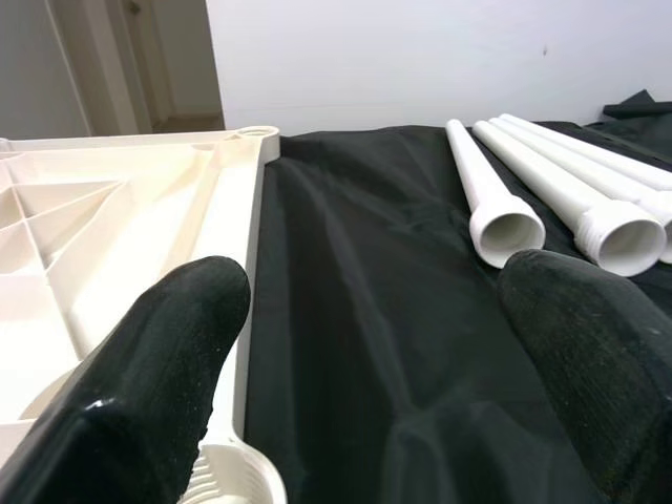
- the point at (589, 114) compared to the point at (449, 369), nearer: point at (449, 369)
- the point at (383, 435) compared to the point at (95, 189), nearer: point at (383, 435)
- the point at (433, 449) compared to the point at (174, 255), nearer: point at (433, 449)
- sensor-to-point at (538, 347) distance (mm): 84
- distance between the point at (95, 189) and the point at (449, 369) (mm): 375
